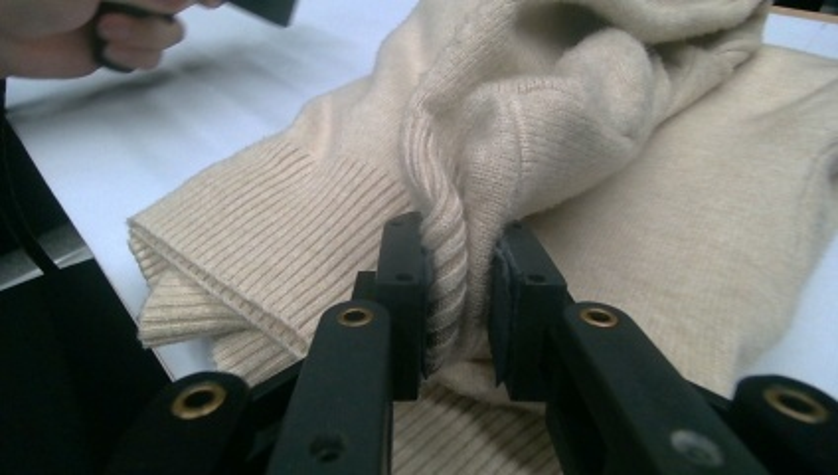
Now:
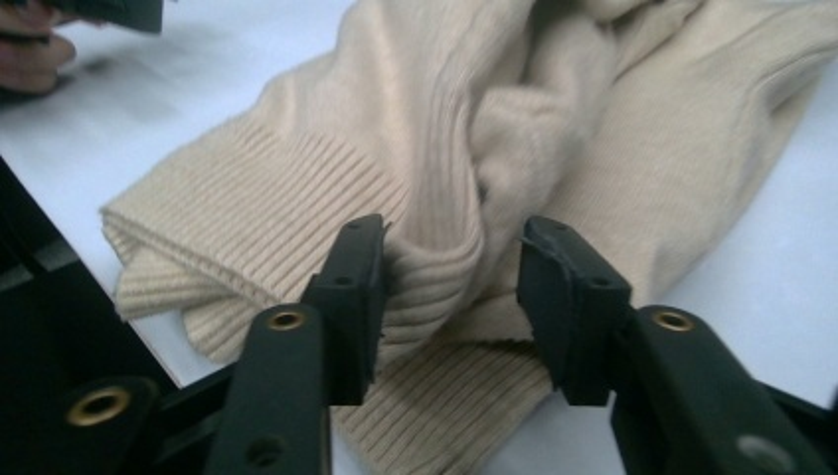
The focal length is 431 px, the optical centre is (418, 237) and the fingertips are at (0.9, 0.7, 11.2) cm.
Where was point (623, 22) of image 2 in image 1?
[672, 61]
